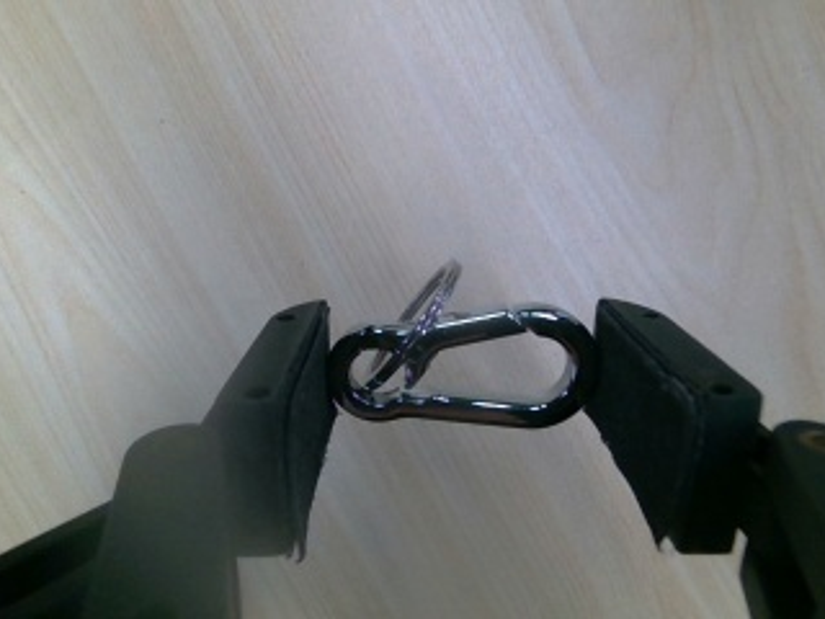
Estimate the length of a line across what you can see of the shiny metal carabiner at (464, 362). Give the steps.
Physical size ≈ 1.8 cm
Edges: (464, 315), (464, 421)
Apparent size = 421 - 315 = 106 px
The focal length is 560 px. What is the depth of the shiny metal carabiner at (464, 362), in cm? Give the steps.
Depth = focal length × physical size / apparent size = 560 × 1.8 / 106 = 9.5 cm
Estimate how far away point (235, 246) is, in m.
0.157
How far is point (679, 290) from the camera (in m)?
0.156
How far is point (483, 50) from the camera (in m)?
0.149
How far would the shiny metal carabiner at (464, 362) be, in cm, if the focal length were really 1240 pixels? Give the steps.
Depth = focal length × physical size / apparent size = 1240 × 1.8 / 106 = 21.1 cm
